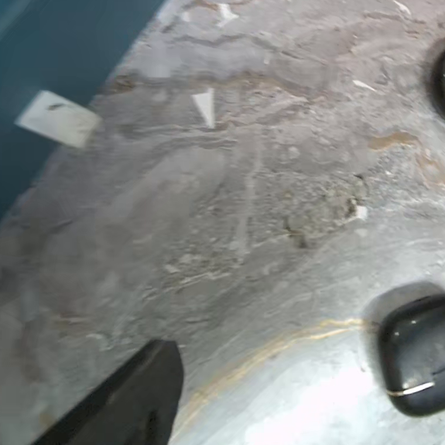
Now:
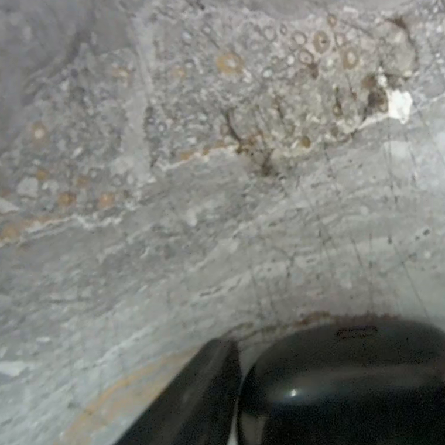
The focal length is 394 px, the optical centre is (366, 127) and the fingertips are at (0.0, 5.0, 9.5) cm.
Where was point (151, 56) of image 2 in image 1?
[253, 193]
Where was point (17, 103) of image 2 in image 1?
[187, 216]
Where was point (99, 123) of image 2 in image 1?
[225, 225]
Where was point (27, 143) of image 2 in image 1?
[188, 236]
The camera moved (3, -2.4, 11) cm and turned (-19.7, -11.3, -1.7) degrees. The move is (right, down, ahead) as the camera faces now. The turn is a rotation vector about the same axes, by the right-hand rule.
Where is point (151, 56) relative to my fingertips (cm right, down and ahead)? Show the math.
In image 1: (253, 193)
Lens distortion: small
Without the rotation = (253, 193) rotated by (19.7, 11.3, 1.7) degrees = (334, 54)
Parallax in x = 334 − 151 = 183 px
Pixels from centre = 334 − 366 = -32 px
Depth = (focal length × move right − pixels from centre × move ahead) / parallax = (394 × 3 − (-32) × 11) / 183 = (1182 − (-352)) / 183 = 1534 / 183 = 8.4 cm
Right of the camera = (x − centre x) × depth / focal length = (151 − 366) × 8.4 / 394 = -4.6 cm
Down from the camera = (y − centre y) × depth / focal length = (56 − 127) × 8.4 / 394 = -1.5 cm
From the fingertips = (right, down, depth) − fingertips = (-4.6, -1.5, 8.4) − (0.0, 5.0, 9.5) = (-4.6, -6.5, -1.1) cm
Between the fingers? no
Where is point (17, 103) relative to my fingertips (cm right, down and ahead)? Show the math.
In image 1: (187, 216)
Lens distortion: small
Without the rotation = (187, 216) rotated by (19.7, 11.3, 1.7) degrees = (276, 73)
Parallax in x = 276 − 17 = 259 px
Pixels from centre = 276 − 366 = -90 px
Depth = (focal length × move right − pixels from centre × move ahead) / parallax = (394 × 3 − (-90) × 11) / 259 = (1182 − (-990)) / 259 = 2172 / 259 = 8.4 cm
Right of the camera = (x − centre x) × depth / focal length = (17 − 366) × 8.4 / 394 = -7.4 cm
Down from the camera = (y − centre y) × depth / focal length = (103 − 127) × 8.4 / 394 = -0.5 cm
From the fingertips = (right, down, depth) − fingertips = (-7.4, -0.5, 8.4) − (0.0, 5.0, 9.5) = (-7.4, -5.5, -1.1) cm
Between the fingers? no
